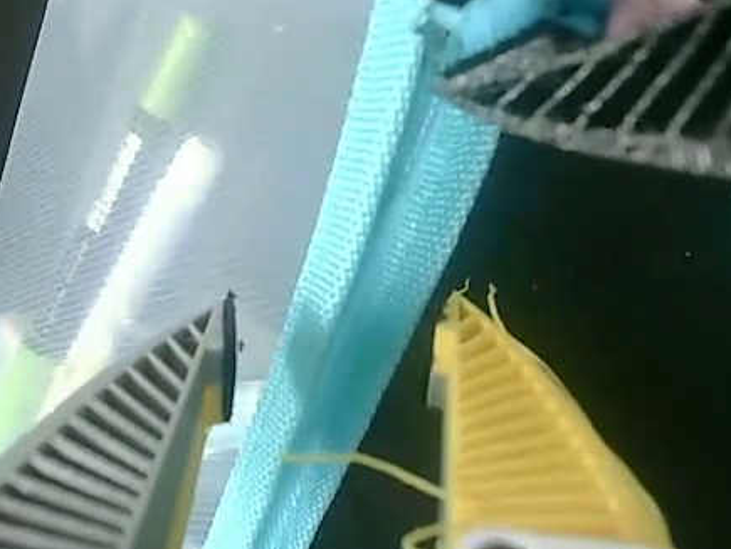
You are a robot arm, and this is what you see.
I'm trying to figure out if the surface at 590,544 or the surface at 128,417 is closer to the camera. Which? surface at 590,544
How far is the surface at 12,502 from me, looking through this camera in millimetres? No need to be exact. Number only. 84
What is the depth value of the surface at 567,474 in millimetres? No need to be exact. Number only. 93
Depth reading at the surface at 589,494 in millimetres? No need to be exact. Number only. 89
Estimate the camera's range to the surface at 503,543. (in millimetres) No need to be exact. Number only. 79
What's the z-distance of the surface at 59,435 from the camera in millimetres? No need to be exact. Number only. 94
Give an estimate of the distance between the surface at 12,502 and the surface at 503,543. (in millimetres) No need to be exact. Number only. 53
